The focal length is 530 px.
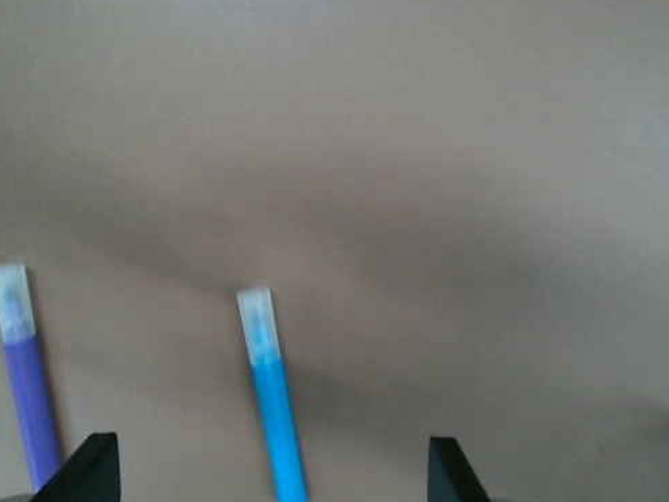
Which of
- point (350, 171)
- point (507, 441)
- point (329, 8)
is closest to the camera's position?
point (329, 8)

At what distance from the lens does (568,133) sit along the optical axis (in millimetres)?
226

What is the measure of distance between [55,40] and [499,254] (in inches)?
8.40

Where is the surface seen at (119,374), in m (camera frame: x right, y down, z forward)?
(-0.111, 0.063, 0.265)

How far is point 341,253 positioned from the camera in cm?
24.3

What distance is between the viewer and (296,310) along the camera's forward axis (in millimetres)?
253

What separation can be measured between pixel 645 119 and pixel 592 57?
1.38 inches

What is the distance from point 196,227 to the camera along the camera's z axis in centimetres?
24.0

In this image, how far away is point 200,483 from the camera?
0.937ft

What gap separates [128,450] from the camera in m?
0.279

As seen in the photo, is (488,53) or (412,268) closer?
(488,53)

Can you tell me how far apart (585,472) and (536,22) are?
224mm

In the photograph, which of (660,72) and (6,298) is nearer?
(660,72)

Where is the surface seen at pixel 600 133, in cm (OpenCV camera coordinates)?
(11.2, -5.0, 22.6)

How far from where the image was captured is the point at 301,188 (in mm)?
234

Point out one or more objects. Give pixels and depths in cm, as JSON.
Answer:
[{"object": "dark purple pen", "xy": [29, 385], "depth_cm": 25.6}, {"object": "blue marker", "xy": [273, 404], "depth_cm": 25.8}]

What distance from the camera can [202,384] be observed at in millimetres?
266

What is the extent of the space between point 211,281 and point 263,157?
6.4cm
